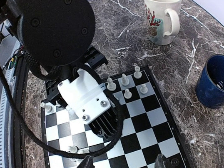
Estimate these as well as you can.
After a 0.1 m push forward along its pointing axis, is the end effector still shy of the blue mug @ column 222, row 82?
Yes
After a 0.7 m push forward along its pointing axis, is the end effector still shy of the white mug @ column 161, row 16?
No
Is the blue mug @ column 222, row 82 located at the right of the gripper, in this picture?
Yes
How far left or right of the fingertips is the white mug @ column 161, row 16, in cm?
8.4 right
